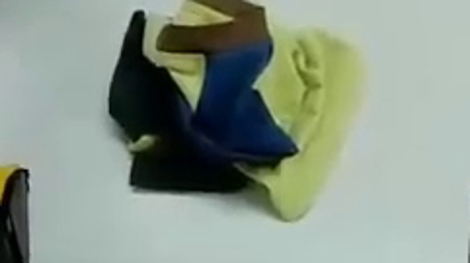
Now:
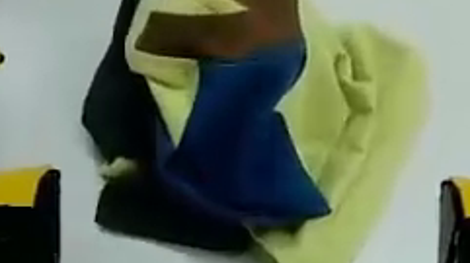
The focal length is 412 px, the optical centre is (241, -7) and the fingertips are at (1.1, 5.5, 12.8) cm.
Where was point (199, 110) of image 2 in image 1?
[208, 86]
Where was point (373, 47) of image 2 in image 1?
[320, 45]
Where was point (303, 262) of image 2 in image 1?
[284, 189]
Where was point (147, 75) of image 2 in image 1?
[168, 66]
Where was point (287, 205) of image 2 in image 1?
[269, 147]
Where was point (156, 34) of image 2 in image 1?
[173, 39]
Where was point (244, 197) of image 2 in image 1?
[240, 142]
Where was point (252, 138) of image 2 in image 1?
[240, 105]
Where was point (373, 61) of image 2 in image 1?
[320, 54]
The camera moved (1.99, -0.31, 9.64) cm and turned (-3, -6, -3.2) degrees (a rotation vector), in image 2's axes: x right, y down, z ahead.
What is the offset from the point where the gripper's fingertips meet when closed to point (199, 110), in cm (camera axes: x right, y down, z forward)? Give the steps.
Match in image 1: (208, 86)
Lens distortion: small
With the camera's turn undone = (208, 86) rotated by (3, 6, 3.2) degrees = (247, 63)
Shift in x = 247 - 199 = 48 px
Pixels from centre = 247 - 241 = 6 px
Depth = (focal length · move right - pixels from centre · move ahead) / shift = (412 · 1.99 - 6 · 9.64) / 48 = (819.88 - 57.84) / 48 = 762.04 / 48 = 15.9 cm
Right of the camera ≈ -1.7 cm
Down from the camera ≈ 4.7 cm
Offset = (right, down, depth) - fingertips = (-1.7, 4.7, 15.9) - (1.1, 5.5, 12.8) = (-2.8, -0.8, 3.1) cm
Between the fingers? no
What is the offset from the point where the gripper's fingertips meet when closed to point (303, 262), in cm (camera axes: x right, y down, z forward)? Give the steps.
Match in image 1: (284, 189)
Lens distortion: too large to triangulate
Estimated depth ≈ 15.4 cm
Right of the camera ≈ 2.7 cm
Down from the camera ≈ 12.0 cm
Offset = (right, down, depth) - fingertips = (2.7, 12.0, 15.4) - (1.1, 5.5, 12.8) = (1.6, 6.5, 2.6) cm
Between the fingers? no
